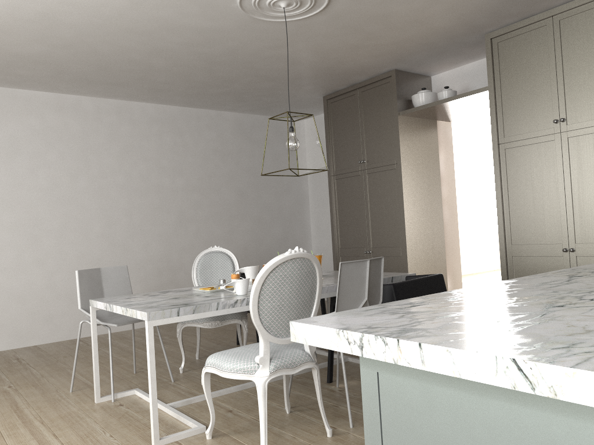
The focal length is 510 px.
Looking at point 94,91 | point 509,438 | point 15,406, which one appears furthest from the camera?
point 94,91

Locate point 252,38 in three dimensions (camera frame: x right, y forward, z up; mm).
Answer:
(-335, 3882, 1390)

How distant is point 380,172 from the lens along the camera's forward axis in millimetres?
5069

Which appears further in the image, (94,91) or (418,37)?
(94,91)

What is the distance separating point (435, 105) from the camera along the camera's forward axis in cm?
454

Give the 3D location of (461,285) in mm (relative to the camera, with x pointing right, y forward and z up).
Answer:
(1719, 5377, -664)

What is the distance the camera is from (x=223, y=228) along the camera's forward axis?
236 inches

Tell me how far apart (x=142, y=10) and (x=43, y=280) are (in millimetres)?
2782

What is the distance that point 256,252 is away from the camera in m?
6.24

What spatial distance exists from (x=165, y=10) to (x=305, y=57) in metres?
1.41

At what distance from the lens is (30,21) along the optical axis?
337 centimetres

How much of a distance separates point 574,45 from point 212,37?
8.44 ft

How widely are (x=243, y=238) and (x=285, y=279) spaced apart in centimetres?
411

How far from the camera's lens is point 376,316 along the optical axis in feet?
3.11

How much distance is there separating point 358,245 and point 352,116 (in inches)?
53.4

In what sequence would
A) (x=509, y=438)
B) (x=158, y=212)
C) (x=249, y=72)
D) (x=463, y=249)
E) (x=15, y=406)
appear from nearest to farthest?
(x=509, y=438)
(x=15, y=406)
(x=249, y=72)
(x=158, y=212)
(x=463, y=249)

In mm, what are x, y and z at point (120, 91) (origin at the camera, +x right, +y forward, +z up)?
(-1719, 5022, 1283)

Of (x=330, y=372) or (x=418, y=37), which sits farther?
(x=418, y=37)

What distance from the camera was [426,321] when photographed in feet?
2.85

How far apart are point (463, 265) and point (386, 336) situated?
8.45m

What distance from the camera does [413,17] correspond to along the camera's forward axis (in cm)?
367

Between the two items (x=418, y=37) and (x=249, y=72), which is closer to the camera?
(x=418, y=37)

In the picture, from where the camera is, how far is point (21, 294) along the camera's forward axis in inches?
184
